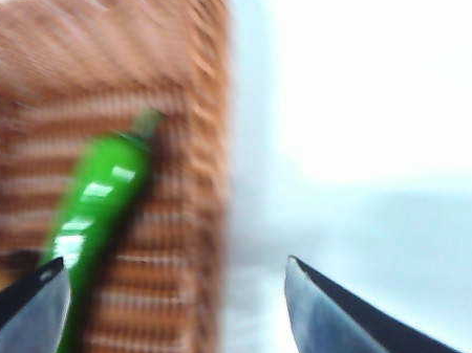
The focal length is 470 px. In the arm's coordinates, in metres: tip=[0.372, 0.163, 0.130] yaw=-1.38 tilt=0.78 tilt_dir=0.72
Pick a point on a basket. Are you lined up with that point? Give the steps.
Basket: pixel (20, 79)
Spot straight below the gripper: (275, 289)
Error right in the image ≈ -0.136 m
Error up in the image ≈ 0.121 m
Image right, in the arm's axes = (cos(yaw), sin(yaw)) = (cos(-1.38), sin(-1.38)) = (0.190, -0.982)
Image up, in the arm's axes = (-sin(yaw), cos(yaw)) = (0.982, 0.190)
Move = error right × image right + error up × image up = -0.136 × (0.190, -0.982) + 0.121 × (0.982, 0.190) = (0.093, 0.157) m
Target = tip + move = (0.372, 0.163) + (0.093, 0.157) = (0.465, 0.320) m
Distance to move = √(0.093² + 0.157²) = 0.182 m
Lined up (within 0.02 m)? 0.182 ≥ 0.02, so no
